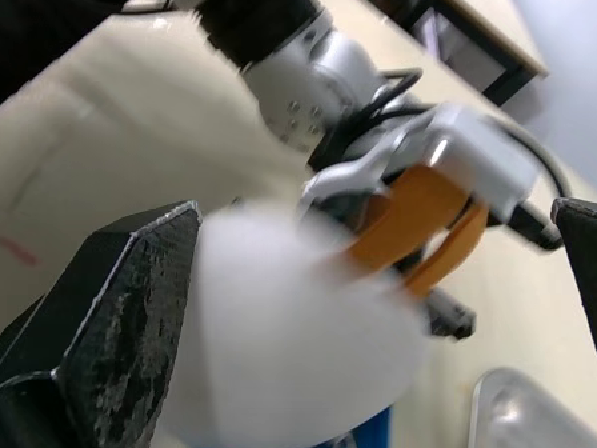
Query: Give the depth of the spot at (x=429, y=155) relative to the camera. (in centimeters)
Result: About 14.5 centimeters
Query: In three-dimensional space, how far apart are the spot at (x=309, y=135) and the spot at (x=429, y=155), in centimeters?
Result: About 13.8 centimeters
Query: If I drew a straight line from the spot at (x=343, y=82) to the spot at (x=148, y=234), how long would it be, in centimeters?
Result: About 20.2 centimeters
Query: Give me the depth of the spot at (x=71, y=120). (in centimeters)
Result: About 26.7 centimeters
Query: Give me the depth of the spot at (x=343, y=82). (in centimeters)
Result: About 25.9 centimeters
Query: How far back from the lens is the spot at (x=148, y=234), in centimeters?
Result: About 7.6 centimeters
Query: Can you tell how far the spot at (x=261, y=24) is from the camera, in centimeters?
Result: About 24.6 centimeters
